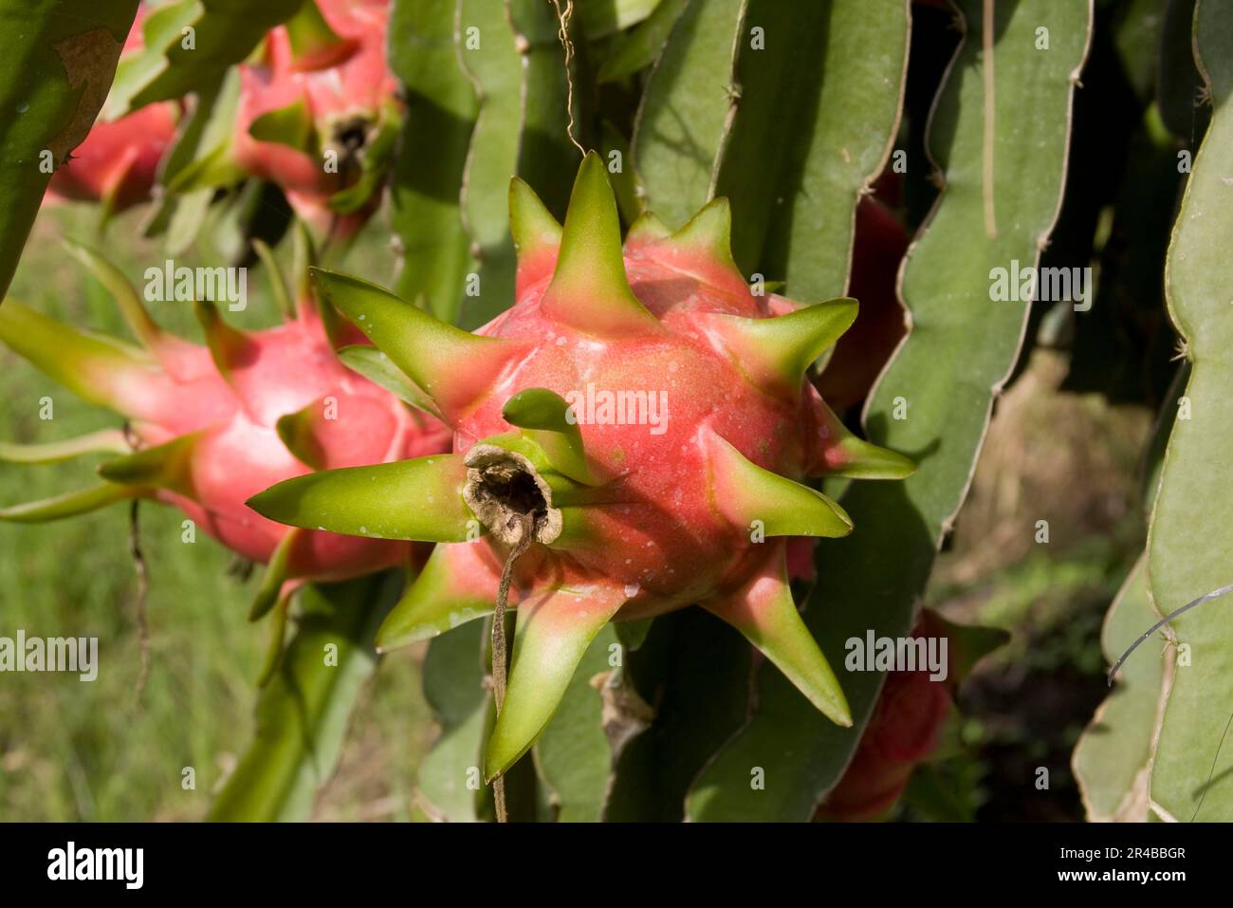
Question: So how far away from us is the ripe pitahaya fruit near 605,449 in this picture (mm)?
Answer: 494

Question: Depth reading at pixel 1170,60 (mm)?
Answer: 686

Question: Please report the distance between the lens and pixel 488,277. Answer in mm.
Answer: 657

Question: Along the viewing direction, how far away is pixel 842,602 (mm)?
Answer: 627

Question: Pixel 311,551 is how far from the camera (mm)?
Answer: 638

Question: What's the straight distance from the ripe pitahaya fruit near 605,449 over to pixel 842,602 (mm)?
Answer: 159

